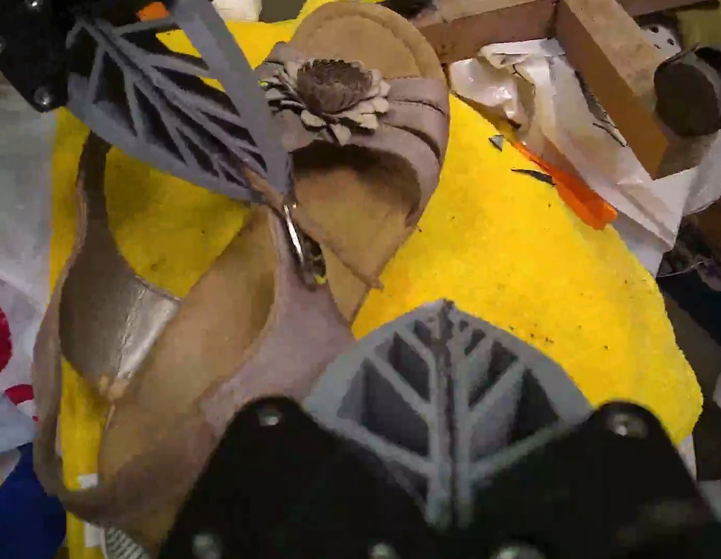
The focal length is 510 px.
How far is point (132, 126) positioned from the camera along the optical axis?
0.135 metres

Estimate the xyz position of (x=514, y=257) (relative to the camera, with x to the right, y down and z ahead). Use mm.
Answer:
(85, -10, 281)

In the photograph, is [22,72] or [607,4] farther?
[607,4]

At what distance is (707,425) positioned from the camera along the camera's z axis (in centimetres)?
106.7

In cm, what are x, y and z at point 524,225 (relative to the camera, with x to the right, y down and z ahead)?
(9.7, -3.0, 29.7)

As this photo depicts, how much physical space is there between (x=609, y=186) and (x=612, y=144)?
4.2 centimetres

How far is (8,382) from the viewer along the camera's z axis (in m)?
0.191

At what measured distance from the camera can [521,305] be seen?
262mm

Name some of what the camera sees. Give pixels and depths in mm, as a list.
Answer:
- small metal buckle (298, 237): 149 mm
- flower ornament (326, 95): 201 mm

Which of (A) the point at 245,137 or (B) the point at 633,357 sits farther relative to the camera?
(B) the point at 633,357

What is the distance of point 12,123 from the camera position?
0.226 meters

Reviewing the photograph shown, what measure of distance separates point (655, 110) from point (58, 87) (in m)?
0.286

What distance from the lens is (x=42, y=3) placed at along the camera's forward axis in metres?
0.111

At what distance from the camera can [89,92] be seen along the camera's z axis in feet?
0.418

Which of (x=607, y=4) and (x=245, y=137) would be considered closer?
(x=245, y=137)

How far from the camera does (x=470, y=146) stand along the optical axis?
32.0 cm

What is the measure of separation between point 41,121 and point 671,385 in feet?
1.209

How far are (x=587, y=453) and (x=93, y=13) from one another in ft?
0.471
